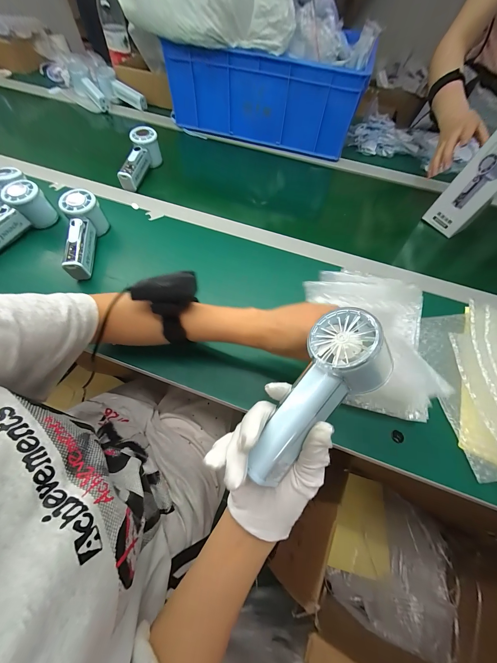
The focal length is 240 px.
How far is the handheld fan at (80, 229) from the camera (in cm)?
40.9
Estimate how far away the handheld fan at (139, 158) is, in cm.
52.3
